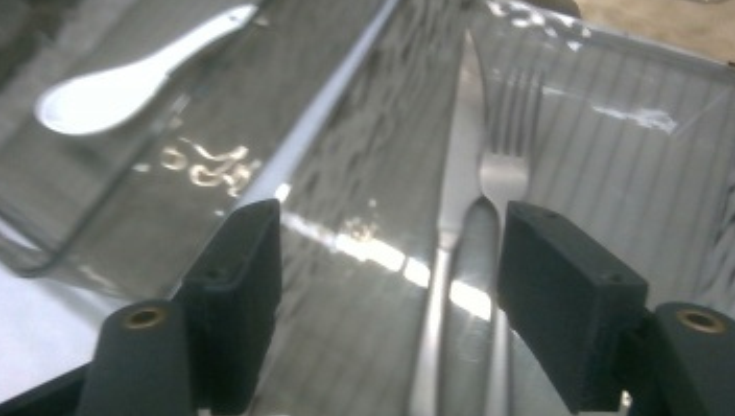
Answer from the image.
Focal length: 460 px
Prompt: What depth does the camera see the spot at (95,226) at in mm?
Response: 152 mm

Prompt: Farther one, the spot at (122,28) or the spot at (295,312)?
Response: The spot at (122,28)

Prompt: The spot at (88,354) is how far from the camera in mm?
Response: 209 mm

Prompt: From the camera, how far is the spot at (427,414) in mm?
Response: 186 mm

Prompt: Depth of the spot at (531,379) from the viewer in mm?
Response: 189 mm

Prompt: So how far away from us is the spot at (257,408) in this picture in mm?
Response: 194 mm

